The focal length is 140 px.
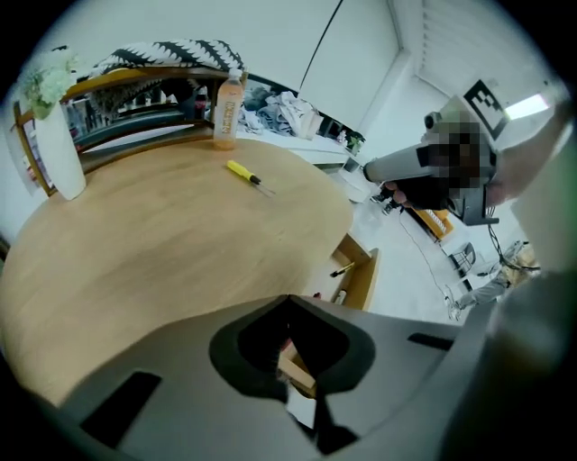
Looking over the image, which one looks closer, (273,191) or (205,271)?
(205,271)

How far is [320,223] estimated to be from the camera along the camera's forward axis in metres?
0.277

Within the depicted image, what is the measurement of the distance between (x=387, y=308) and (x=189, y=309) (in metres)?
1.147

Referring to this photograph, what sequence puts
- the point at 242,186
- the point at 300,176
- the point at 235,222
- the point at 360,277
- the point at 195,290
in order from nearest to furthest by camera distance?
the point at 195,290, the point at 235,222, the point at 242,186, the point at 360,277, the point at 300,176

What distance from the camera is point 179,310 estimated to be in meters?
0.109

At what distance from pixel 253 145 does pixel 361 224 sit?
1.248 meters

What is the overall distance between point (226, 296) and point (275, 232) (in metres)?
0.120

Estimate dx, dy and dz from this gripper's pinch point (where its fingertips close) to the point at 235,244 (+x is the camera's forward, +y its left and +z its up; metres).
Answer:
(0.073, 0.082, 0.034)

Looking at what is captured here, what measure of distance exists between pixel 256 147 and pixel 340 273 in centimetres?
50.2

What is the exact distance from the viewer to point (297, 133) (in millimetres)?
994

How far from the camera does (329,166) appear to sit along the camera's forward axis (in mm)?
1957

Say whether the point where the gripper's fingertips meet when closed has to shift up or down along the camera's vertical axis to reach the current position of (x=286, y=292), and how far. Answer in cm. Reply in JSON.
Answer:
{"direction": "down", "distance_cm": 2.6}

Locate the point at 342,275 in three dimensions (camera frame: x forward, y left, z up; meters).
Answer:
(0.360, -0.152, -0.125)

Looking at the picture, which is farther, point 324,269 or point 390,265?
point 390,265

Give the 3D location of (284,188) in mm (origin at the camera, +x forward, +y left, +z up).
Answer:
(315, 9, 101)

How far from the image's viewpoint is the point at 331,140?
5.726 feet

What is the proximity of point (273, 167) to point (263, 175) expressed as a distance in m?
0.063

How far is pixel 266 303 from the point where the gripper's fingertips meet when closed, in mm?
30

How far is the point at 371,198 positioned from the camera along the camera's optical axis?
1.832 metres

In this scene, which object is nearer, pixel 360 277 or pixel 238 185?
pixel 238 185

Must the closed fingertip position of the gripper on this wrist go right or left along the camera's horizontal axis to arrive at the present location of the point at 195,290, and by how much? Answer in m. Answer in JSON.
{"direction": "left", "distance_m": 0.113}

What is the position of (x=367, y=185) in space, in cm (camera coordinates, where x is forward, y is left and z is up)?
(148.0, -96.5, 55.0)

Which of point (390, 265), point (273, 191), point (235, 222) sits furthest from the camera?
point (390, 265)

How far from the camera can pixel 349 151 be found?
1.256 meters

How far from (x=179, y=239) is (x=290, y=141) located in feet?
3.877

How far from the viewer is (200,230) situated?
175 mm

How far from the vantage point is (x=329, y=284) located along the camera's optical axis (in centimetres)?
32.7
